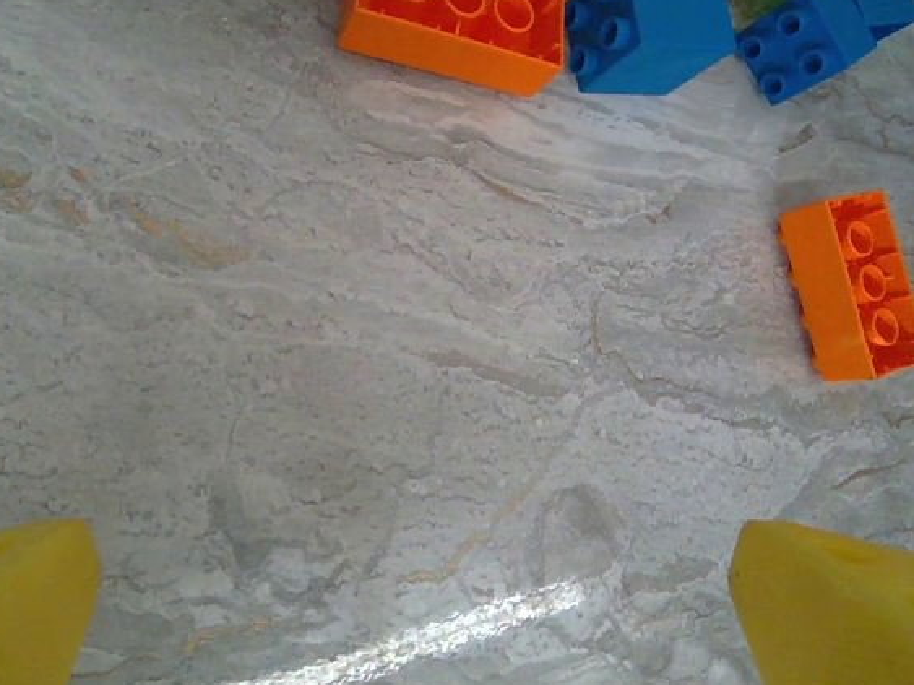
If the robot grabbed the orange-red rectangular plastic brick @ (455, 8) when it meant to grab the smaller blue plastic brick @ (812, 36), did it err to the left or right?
left

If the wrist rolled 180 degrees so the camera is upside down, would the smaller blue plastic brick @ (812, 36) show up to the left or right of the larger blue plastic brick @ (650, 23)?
left

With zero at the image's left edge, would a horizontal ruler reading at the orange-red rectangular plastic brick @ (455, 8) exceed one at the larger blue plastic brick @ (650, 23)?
no

